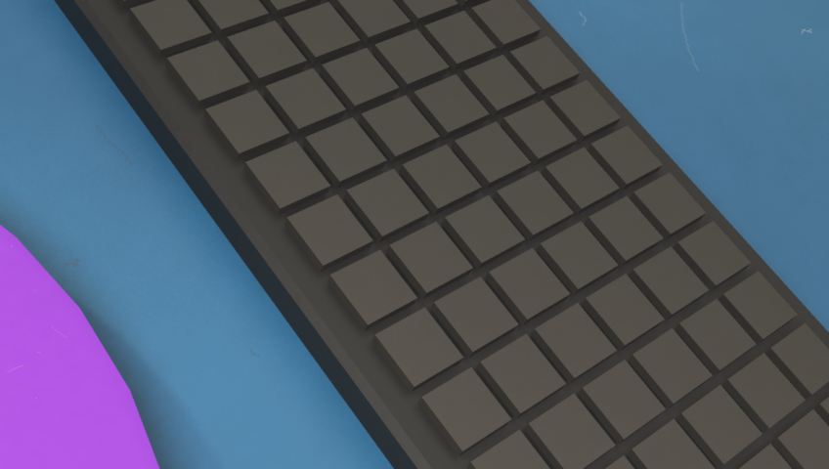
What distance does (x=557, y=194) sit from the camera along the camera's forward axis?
32.4cm

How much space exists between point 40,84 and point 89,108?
0.015 meters

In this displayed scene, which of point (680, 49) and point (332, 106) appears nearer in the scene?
point (332, 106)

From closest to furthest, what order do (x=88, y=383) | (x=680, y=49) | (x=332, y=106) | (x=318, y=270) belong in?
(x=88, y=383)
(x=318, y=270)
(x=332, y=106)
(x=680, y=49)

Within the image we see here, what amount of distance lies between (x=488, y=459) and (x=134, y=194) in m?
0.114

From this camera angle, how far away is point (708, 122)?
0.384m

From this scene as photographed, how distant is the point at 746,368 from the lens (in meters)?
0.309

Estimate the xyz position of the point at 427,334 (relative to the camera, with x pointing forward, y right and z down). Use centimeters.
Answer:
(28.7, 0.3, 2.4)

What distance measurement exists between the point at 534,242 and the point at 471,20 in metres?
0.078

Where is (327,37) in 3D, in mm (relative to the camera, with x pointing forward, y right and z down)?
(332, -25, -56)

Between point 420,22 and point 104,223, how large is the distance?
4.47 inches

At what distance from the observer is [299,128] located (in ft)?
1.020

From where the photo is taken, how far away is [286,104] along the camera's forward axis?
314 mm

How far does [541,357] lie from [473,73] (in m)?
0.092

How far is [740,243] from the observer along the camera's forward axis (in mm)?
338

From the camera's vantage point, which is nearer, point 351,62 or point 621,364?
point 621,364

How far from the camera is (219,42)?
319mm

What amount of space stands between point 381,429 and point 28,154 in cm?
11.6

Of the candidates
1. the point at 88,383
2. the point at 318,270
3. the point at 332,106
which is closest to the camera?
the point at 88,383

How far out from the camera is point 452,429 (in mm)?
274

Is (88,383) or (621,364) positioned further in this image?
(621,364)

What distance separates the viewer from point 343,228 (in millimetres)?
297

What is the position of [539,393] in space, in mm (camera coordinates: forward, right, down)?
(287, 30, 39)
